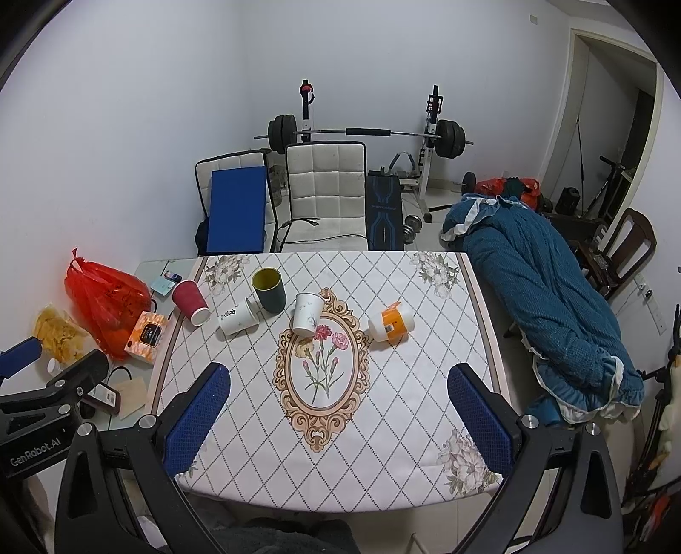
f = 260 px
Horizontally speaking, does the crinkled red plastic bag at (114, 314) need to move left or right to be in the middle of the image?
Right.
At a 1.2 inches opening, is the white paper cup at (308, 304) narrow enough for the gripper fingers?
No.
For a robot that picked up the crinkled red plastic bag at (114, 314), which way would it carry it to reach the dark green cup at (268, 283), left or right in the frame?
Right.
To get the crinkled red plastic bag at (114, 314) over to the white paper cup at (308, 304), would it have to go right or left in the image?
Right.
